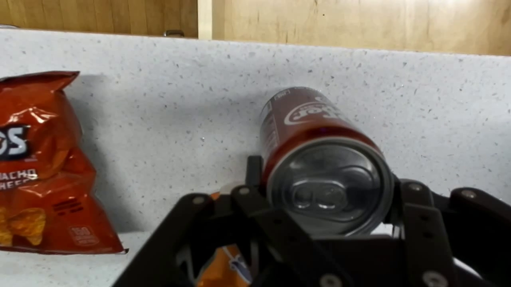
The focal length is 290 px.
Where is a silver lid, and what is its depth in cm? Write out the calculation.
Pixel: (330, 182)
Endpoints: (268, 185), (392, 186)
Apparent size = √((392 − 268)² + (186 − 185)²) = 124 px
True size ≈ 5.6 cm
Depth = focal length × true size ÷ apparent size = 290 × 5.6 ÷ 124 = 13.1 cm
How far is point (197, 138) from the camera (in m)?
0.227
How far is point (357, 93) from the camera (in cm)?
21.3
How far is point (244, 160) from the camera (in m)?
0.235
